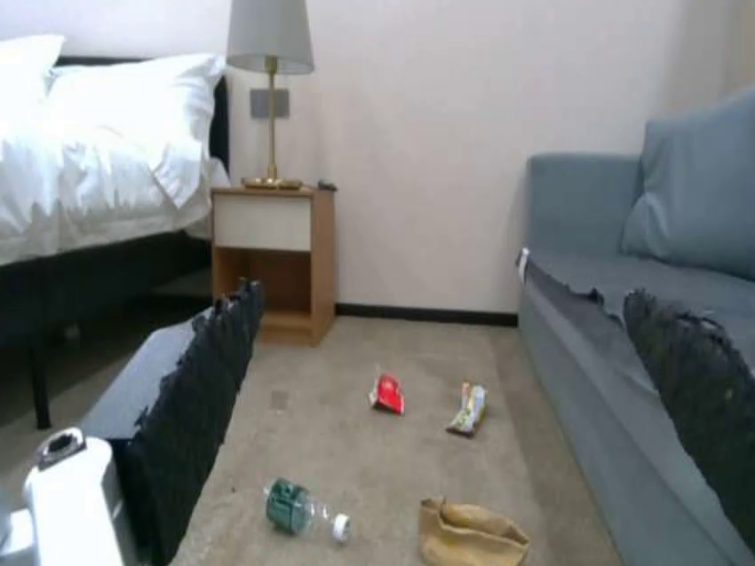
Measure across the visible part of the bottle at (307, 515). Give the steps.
Real size ≈ 16.5 cm
Edges: (264, 494), (348, 536)
Size in pixels = √((348 − 264)² + (536 − 494)²) = 94 px
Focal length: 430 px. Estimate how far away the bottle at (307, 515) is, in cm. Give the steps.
Distance from the camera = focal length × real size ÷ size in pixels = 430 × 16.5 ÷ 94 = 75.5 cm
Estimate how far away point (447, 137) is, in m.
1.897
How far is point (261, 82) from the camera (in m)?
1.921
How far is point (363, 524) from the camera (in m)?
0.828
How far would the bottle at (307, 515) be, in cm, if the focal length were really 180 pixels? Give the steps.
Distance from the camera = focal length × real size ÷ size in pixels = 180 × 16.5 ÷ 94 = 31.6 cm
